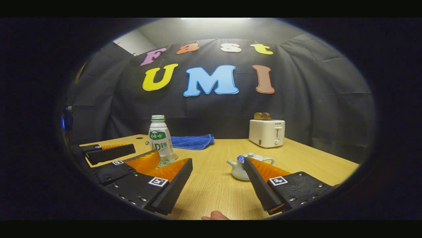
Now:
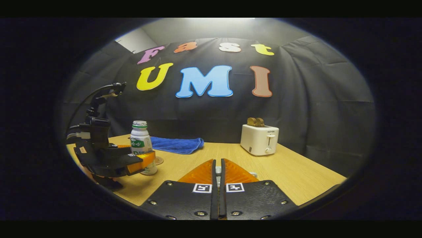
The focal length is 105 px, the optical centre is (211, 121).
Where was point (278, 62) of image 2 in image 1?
[277, 60]
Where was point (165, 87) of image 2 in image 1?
[172, 87]
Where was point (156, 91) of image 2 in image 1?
[163, 91]
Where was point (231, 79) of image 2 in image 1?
[235, 77]
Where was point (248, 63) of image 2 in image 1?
[250, 63]
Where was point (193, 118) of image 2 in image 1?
[201, 116]
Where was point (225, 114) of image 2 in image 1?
[232, 111]
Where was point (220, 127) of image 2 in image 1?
[228, 123]
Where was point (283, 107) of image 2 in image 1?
[287, 102]
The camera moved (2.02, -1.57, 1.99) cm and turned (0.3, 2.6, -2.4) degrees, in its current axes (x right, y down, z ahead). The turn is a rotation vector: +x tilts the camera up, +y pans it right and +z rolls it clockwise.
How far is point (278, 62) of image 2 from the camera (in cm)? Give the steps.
In image 1: (277, 60)
Lens distortion: too large to triangulate
Depth by eye: about 61.5 cm
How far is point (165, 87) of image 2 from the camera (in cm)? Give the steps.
In image 1: (172, 87)
Lens distortion: too large to triangulate
Depth by eye: about 64.8 cm
